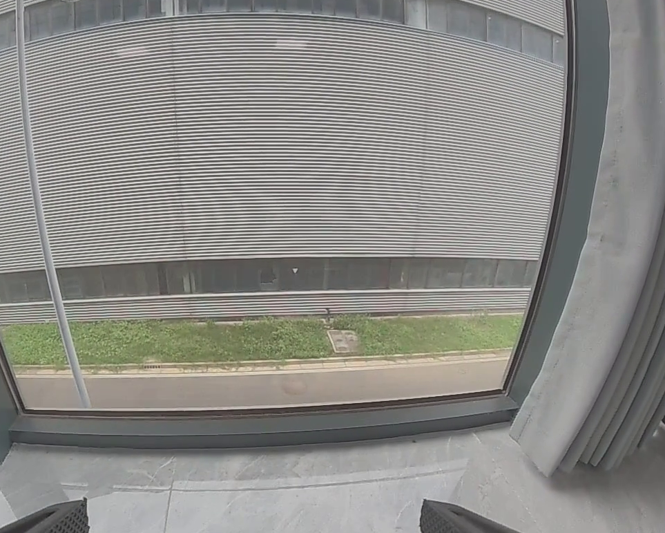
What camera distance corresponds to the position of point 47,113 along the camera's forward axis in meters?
0.55

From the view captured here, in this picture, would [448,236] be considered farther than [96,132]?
Yes

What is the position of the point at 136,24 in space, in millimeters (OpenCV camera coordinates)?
(-334, -472, 552)

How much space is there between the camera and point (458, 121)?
2.539ft

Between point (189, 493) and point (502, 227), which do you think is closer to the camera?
point (189, 493)

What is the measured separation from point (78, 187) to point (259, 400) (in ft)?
2.15

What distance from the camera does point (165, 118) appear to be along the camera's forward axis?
0.62 metres

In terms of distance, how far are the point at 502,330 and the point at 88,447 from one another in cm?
114.8

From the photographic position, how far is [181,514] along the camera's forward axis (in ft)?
1.87

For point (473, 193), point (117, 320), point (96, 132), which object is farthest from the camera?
point (473, 193)

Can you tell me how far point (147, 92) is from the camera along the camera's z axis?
1.956 feet

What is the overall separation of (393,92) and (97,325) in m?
0.82

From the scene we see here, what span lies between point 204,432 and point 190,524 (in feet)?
0.78

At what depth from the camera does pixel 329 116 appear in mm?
704

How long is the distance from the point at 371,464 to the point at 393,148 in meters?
0.71

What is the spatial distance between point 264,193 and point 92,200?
0.35 metres

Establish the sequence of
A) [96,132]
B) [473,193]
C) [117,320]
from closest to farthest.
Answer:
[96,132] < [117,320] < [473,193]

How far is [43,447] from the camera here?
64.1 centimetres

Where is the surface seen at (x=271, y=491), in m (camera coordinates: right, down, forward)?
(-0.113, 0.481, 0.675)

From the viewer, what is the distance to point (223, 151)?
0.67m

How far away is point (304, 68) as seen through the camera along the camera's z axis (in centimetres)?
66.3

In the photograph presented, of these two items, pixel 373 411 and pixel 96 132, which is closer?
pixel 96 132

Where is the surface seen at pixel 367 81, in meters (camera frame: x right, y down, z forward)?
(0.081, -0.366, 0.702)
